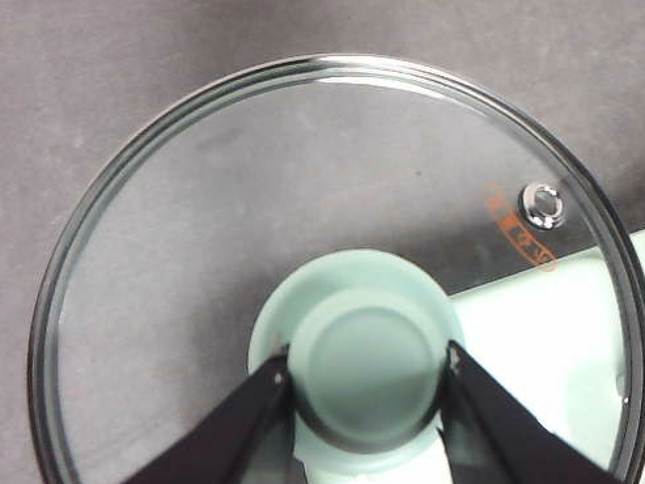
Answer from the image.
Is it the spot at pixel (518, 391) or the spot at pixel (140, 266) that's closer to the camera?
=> The spot at pixel (518, 391)
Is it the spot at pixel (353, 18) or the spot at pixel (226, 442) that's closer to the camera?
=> The spot at pixel (226, 442)
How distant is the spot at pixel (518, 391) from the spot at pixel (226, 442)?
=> Around 23.6 cm
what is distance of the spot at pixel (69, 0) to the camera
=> Around 41.2 cm
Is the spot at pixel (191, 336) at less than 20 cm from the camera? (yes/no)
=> No
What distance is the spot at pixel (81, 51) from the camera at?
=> Around 40.6 cm
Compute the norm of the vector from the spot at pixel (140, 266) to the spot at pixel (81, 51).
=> Around 15.1 cm
